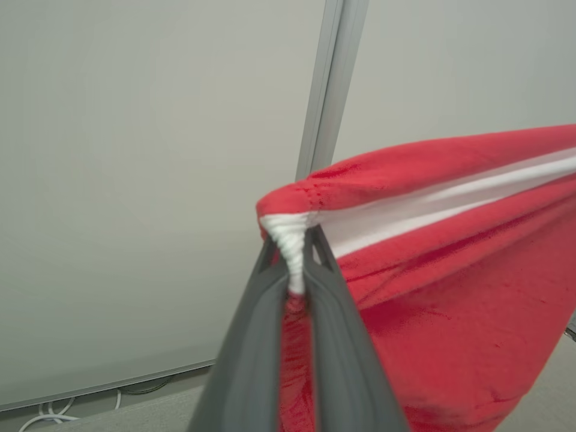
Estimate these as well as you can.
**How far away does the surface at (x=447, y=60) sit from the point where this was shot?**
496 millimeters

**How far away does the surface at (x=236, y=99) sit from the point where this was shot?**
432 millimeters

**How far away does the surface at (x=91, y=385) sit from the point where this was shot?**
598 millimeters

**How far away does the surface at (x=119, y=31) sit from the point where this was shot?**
358 millimeters

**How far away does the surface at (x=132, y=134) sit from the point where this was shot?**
414 millimeters

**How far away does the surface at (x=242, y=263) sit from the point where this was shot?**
567 millimeters

